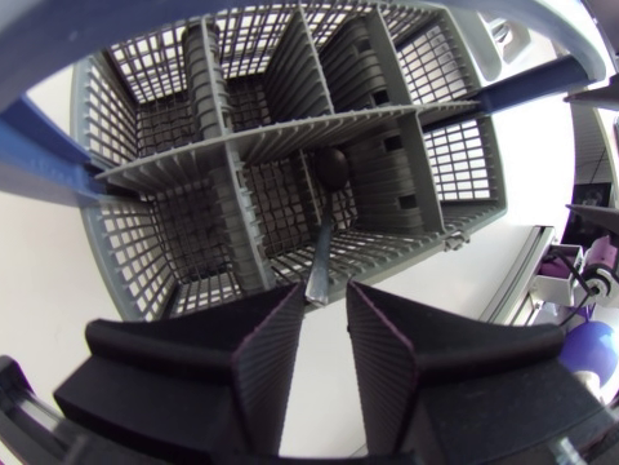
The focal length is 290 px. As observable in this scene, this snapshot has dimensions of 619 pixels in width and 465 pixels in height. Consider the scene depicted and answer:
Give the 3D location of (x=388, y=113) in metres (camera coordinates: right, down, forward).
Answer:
(0.039, -0.058, 0.132)

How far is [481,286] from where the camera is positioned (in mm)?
325

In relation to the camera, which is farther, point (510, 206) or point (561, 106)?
point (561, 106)

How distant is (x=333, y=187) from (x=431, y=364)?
18.4cm

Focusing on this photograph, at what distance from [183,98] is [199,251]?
119 millimetres

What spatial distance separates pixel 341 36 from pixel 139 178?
15.1cm

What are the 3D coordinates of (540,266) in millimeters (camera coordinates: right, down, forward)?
(327, 56, 319)

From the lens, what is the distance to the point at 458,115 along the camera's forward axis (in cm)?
16.6

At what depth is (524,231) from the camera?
14.06 inches

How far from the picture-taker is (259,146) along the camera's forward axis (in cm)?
14.1

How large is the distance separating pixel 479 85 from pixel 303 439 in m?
0.353

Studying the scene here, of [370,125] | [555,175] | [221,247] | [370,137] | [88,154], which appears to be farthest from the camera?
[555,175]

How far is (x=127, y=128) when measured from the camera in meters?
0.155

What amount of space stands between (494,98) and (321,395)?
28.9 cm

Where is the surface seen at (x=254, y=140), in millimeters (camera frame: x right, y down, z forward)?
(-24, -40, 122)

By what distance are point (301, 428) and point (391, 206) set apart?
9.35 inches

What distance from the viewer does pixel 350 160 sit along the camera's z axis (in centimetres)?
21.1

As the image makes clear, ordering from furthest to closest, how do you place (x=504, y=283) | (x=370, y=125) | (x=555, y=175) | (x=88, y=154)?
1. (x=555, y=175)
2. (x=504, y=283)
3. (x=370, y=125)
4. (x=88, y=154)

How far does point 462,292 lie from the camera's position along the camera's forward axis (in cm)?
31.1

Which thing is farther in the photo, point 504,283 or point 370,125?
point 504,283

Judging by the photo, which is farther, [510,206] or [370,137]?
[510,206]

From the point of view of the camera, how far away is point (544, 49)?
404mm

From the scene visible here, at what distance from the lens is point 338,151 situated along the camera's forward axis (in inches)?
8.14
